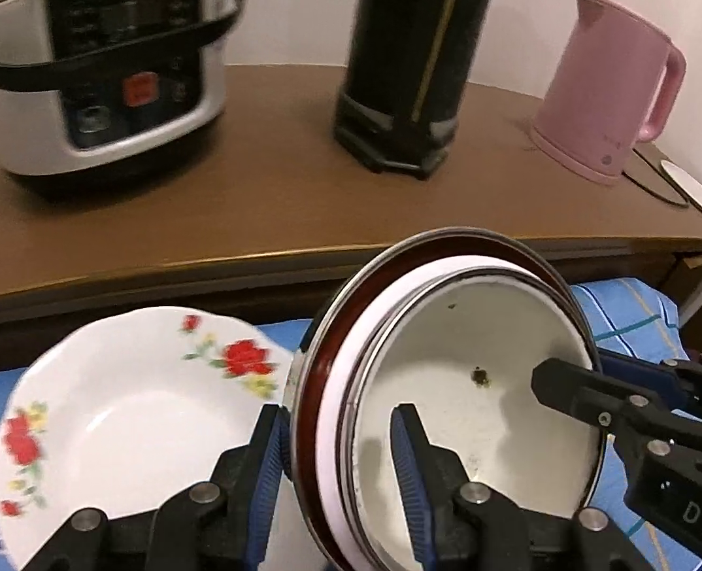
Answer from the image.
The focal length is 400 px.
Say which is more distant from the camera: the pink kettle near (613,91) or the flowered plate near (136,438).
the pink kettle
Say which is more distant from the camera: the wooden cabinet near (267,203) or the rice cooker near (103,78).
the wooden cabinet
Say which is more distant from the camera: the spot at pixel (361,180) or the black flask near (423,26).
the spot at pixel (361,180)
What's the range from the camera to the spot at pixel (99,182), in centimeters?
22.2 centimeters
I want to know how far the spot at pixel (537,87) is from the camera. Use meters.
0.590 meters
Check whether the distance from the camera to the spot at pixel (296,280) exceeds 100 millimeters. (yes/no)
yes
